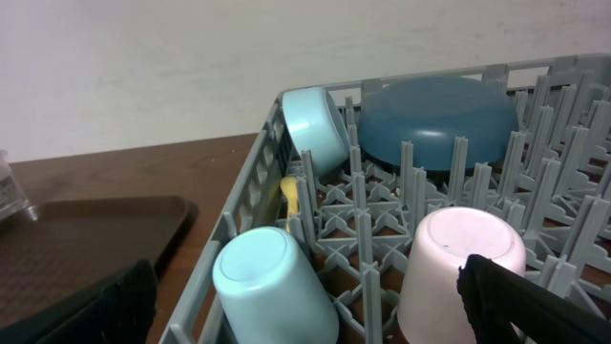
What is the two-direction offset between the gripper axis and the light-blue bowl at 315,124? 1.3 cm to the right; 2.7 cm down
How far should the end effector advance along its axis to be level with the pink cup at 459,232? 7.6 cm
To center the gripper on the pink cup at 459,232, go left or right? right
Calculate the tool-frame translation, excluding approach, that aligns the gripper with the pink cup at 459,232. 9.0 cm to the right; 3.5 cm down
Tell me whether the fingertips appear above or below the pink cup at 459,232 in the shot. below
